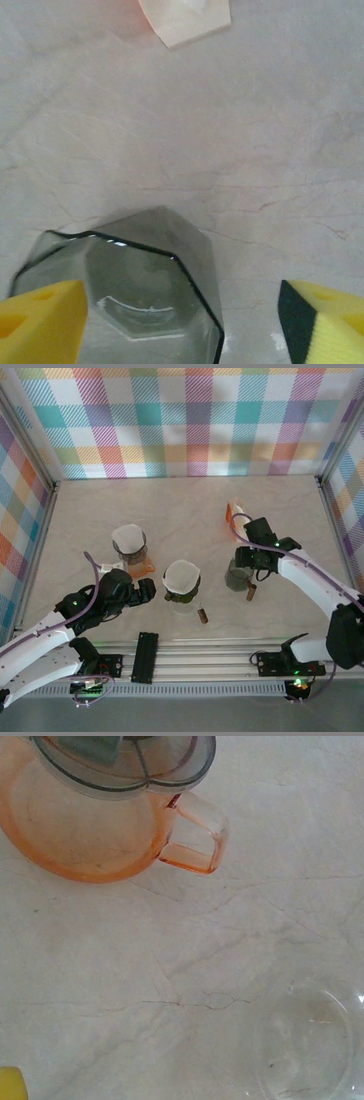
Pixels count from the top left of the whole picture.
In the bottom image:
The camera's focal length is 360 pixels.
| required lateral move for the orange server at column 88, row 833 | left |
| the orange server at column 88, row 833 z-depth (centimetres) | 21.7 |
